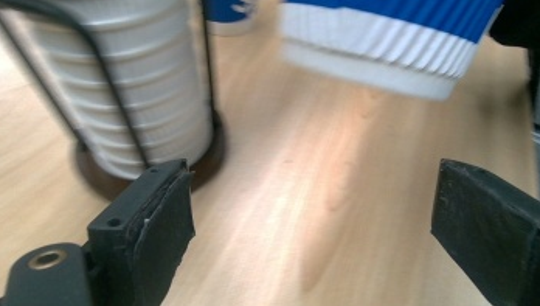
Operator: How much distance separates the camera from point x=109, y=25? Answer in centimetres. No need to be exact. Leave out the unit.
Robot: 14
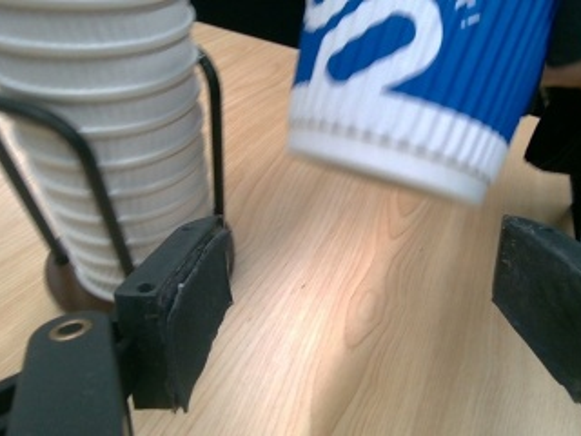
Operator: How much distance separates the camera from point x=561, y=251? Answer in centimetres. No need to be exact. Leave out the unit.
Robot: 7
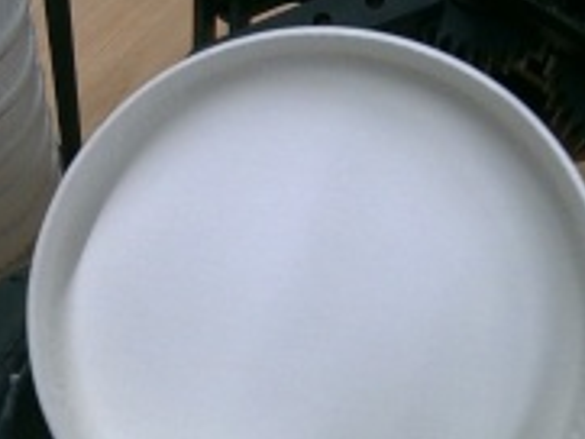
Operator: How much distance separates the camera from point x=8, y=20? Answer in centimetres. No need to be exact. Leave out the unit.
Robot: 16
